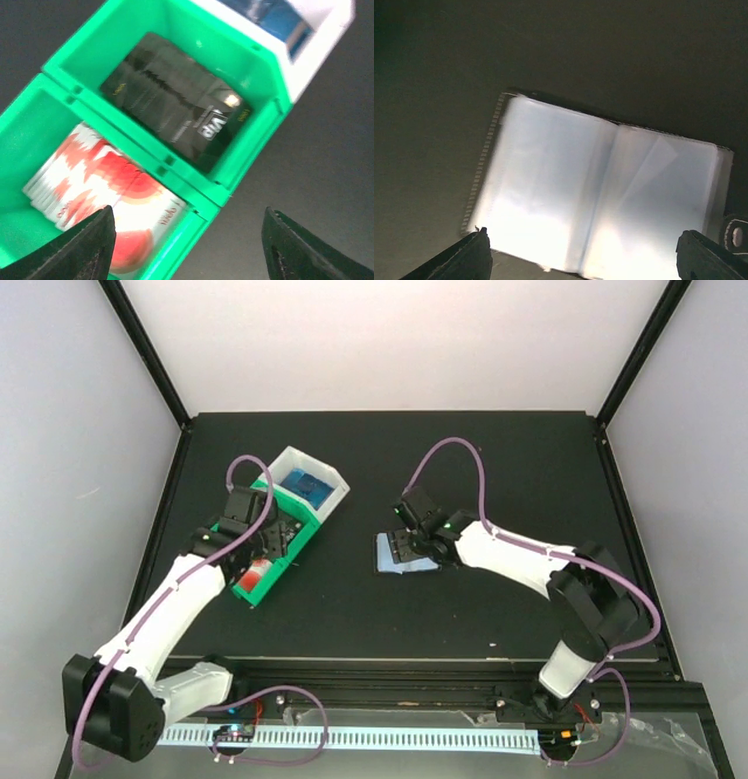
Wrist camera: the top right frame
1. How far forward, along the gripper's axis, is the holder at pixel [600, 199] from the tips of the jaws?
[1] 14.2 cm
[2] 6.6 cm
2
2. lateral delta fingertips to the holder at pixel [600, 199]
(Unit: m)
Right by 0.011 m.
